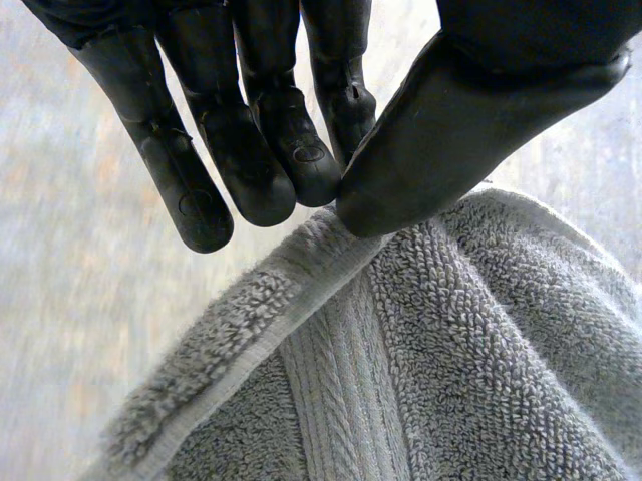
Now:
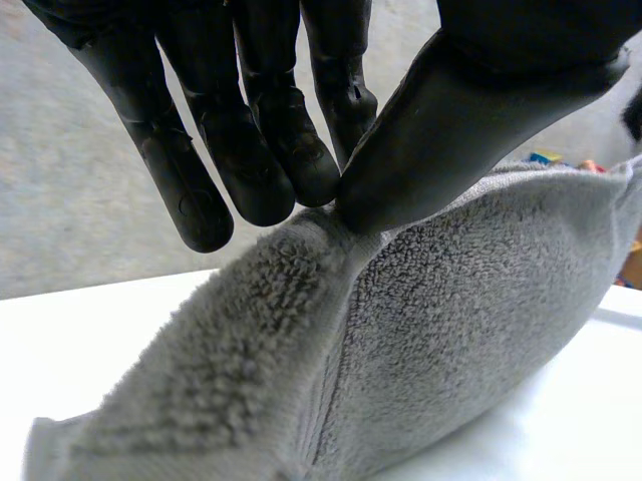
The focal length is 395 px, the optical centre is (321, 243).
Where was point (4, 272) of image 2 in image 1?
out of view
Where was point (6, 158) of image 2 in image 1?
[117, 349]
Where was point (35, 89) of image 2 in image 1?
[158, 272]
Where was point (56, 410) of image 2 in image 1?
out of view
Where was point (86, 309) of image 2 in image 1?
out of view
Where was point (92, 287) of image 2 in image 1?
out of view
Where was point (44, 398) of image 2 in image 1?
out of view
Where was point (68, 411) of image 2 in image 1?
out of view
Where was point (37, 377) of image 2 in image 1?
out of view
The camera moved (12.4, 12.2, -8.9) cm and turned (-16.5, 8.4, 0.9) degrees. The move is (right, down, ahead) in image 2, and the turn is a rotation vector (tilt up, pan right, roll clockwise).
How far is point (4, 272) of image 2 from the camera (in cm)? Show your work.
In image 1: out of view, so can't triangulate
Depth by eye ~ 58.4 cm
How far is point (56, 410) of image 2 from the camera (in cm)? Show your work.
In image 1: out of view, so can't triangulate
Depth by eye ~ 37.1 cm
